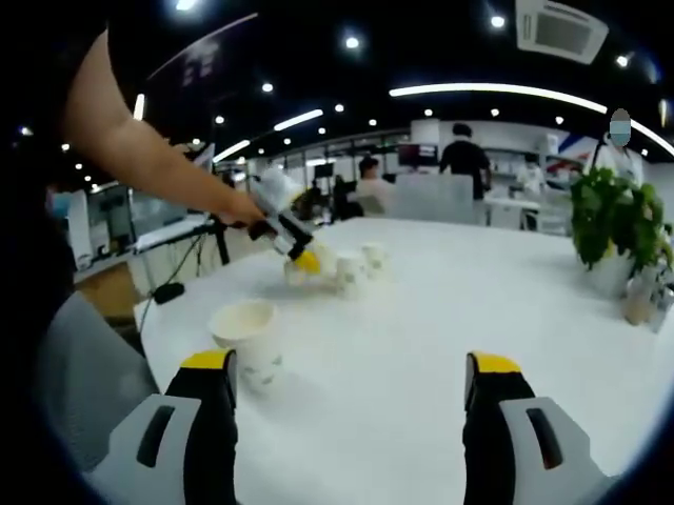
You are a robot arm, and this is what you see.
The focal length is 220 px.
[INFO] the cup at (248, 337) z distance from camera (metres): 0.17
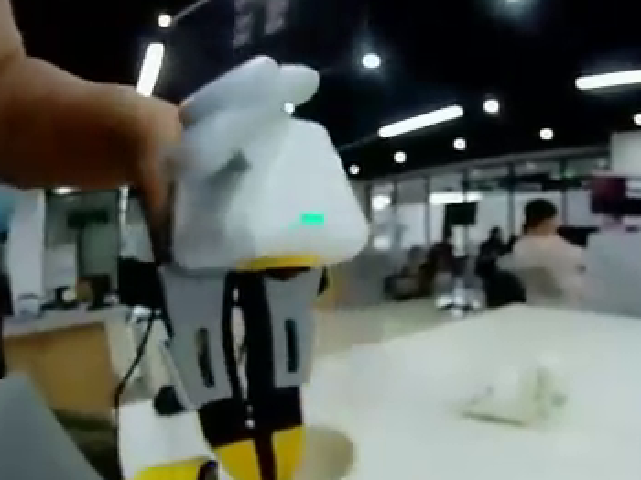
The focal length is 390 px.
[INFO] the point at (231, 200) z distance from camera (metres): 0.12
